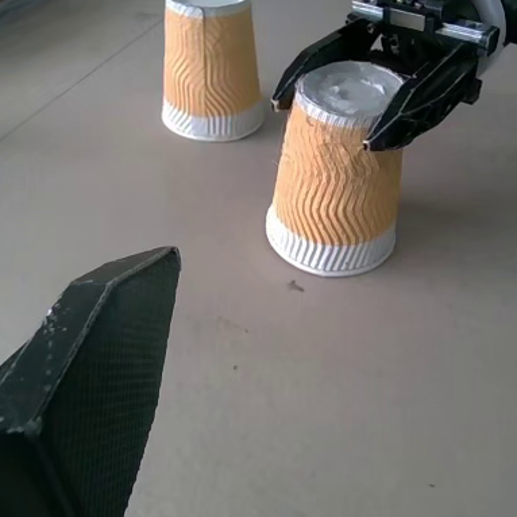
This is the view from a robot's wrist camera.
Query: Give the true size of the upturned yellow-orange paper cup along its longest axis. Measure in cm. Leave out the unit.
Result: 10.4
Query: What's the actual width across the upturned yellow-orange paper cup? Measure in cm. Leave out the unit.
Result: 5.9
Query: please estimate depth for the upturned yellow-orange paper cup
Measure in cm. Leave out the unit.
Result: 24.6
